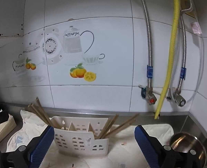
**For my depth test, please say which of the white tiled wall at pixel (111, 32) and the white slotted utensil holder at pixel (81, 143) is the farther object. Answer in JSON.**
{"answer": "white tiled wall"}

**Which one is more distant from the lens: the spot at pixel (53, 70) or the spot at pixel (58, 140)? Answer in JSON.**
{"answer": "spot at pixel (53, 70)"}

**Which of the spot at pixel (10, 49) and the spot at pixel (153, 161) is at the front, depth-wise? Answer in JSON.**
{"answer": "spot at pixel (153, 161)"}

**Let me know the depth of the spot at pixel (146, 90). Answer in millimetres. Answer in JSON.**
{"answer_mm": 344}

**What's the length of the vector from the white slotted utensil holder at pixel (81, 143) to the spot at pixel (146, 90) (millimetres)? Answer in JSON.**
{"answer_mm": 277}

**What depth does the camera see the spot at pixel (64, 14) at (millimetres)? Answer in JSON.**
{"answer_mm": 314}

